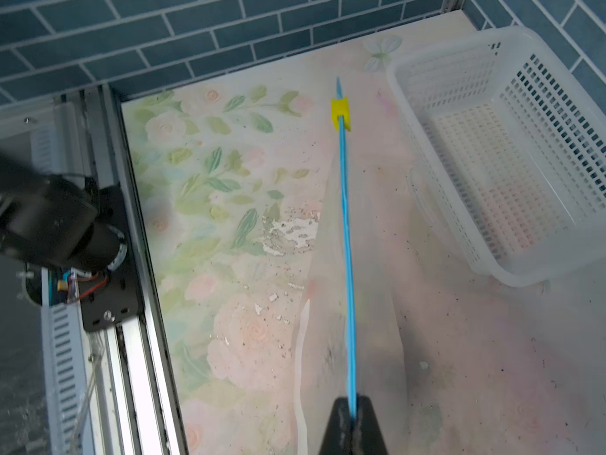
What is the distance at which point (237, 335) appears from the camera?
401mm

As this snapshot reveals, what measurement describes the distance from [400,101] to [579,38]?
32.9cm

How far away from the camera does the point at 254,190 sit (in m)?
0.484

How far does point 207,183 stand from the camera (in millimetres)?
497

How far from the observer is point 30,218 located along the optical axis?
0.322m

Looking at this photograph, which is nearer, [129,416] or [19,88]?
[129,416]

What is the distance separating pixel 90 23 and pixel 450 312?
0.667 meters

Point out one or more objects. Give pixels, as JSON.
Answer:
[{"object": "zipper", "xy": [348, 261]}]

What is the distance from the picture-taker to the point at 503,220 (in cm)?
41.2

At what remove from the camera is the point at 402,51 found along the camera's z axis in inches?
22.89

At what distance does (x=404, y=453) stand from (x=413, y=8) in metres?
0.778

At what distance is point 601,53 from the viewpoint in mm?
395

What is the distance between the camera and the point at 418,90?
44.7cm

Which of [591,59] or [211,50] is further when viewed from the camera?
[211,50]

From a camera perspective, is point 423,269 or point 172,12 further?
point 172,12

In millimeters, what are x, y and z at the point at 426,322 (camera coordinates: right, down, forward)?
(172, 124, 380)

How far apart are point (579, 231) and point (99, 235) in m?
0.673

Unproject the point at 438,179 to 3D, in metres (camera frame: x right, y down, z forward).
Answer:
(0.174, -0.056, 0.353)
